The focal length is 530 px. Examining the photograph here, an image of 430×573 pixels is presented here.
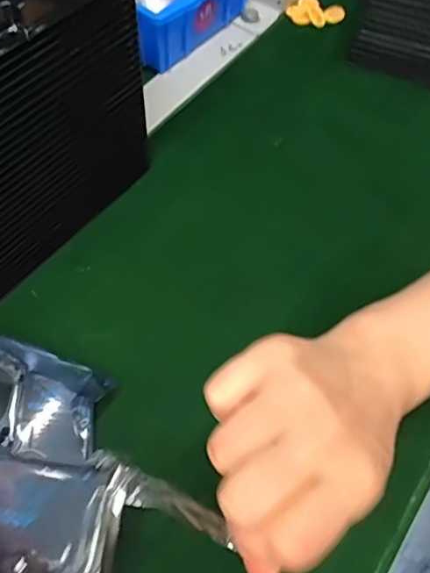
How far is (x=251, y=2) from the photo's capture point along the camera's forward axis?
1.737ft

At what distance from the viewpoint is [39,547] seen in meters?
0.22

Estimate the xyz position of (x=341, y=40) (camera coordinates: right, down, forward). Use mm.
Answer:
(120, -233, 498)

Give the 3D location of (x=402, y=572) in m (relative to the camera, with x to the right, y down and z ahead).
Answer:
(0.170, 0.260, 0.510)

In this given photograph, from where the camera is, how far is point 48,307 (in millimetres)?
364

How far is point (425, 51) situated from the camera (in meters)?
0.45

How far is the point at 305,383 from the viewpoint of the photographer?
224 millimetres

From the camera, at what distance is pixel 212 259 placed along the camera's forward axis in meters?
0.42

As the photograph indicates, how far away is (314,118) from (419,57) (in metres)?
0.10

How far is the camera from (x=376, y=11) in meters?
0.45

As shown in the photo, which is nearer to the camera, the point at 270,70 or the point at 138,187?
the point at 138,187

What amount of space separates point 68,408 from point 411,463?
0.667ft

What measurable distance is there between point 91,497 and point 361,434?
0.368 ft

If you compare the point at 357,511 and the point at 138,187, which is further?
the point at 138,187

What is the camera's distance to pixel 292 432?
0.710ft

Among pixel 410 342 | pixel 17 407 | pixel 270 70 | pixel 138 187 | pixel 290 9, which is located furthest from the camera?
pixel 290 9

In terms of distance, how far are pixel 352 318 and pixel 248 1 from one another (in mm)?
390

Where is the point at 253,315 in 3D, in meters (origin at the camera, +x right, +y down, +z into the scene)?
(0.030, 0.022, 0.420)

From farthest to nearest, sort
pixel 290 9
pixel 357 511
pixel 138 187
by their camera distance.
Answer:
pixel 290 9, pixel 138 187, pixel 357 511

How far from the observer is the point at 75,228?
379 millimetres

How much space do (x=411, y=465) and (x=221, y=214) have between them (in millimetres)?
221

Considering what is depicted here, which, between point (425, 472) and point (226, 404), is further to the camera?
point (425, 472)

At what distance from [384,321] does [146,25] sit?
0.31 m
